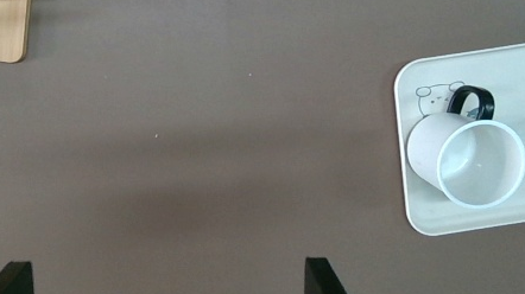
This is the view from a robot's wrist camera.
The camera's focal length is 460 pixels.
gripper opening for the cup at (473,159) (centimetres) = 9.4
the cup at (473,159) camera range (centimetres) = 55.8
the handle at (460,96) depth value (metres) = 0.533
